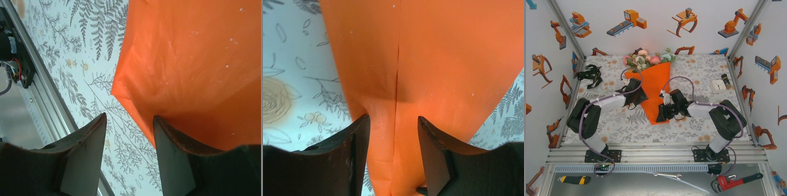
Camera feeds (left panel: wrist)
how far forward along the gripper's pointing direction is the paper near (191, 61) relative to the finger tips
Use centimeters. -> 1.7
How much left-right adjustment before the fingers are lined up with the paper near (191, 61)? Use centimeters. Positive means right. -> 4.7
